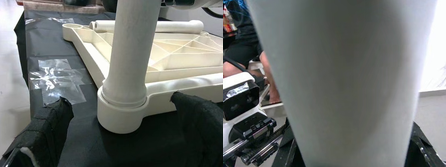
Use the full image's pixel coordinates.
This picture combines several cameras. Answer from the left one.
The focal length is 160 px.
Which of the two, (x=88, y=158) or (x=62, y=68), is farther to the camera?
(x=62, y=68)

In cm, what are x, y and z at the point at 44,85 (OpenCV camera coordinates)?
(-9.6, 0.2, 23.2)

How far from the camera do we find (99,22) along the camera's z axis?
16.61 inches

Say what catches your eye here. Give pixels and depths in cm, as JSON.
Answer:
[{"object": "socket", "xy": [121, 116], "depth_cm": 14.9}]

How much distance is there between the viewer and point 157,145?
0.160 meters

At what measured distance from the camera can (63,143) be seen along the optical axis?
3.42 inches

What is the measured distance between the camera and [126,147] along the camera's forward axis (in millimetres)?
156

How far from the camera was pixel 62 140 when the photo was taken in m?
0.085

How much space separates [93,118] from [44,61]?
17.2 cm

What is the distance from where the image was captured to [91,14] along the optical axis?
0.737 metres

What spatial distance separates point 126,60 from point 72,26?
1.101 ft

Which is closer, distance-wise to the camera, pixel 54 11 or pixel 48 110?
pixel 48 110

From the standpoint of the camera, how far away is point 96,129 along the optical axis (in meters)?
0.169

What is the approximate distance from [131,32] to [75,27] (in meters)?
0.335

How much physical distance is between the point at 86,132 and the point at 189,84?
0.403ft

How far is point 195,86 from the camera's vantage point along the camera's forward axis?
0.176 meters

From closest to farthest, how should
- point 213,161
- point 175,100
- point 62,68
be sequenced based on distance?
point 213,161, point 175,100, point 62,68

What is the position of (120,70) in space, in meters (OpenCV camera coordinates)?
(0.008, -0.012, 0.143)
